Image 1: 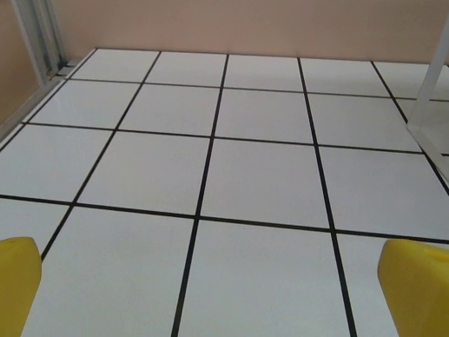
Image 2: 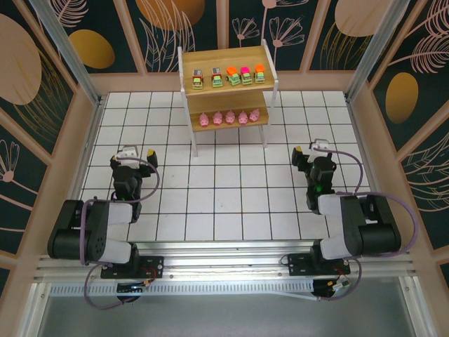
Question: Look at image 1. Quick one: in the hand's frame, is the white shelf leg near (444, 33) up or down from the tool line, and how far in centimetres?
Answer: 1.7cm up

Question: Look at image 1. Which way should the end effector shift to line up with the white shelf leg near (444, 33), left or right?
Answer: Right

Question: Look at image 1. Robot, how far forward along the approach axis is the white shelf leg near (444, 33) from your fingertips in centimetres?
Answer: 23.2cm

